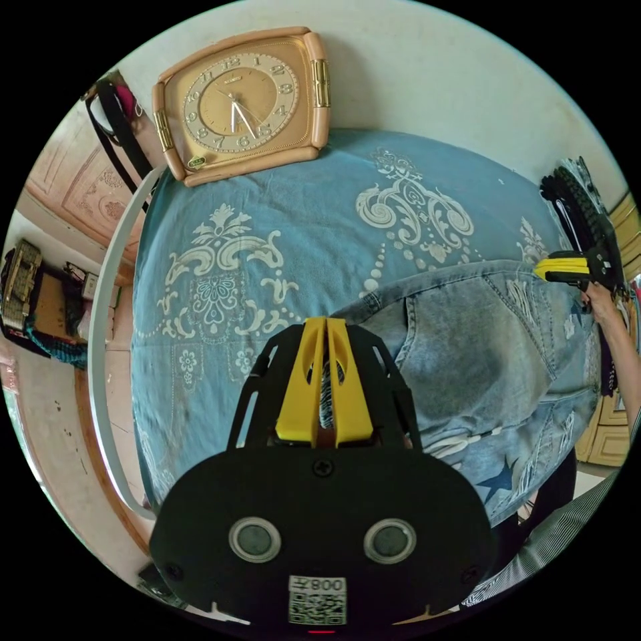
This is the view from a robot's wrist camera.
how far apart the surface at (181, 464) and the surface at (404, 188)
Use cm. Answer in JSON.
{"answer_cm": 74.7}
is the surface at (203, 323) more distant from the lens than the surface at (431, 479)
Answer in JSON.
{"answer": true}
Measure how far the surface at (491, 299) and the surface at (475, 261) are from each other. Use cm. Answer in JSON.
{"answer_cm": 8.3}
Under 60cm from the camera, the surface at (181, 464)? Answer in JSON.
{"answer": true}
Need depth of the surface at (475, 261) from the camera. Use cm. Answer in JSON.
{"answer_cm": 29.4}
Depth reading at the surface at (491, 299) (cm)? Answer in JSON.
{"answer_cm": 28.1}
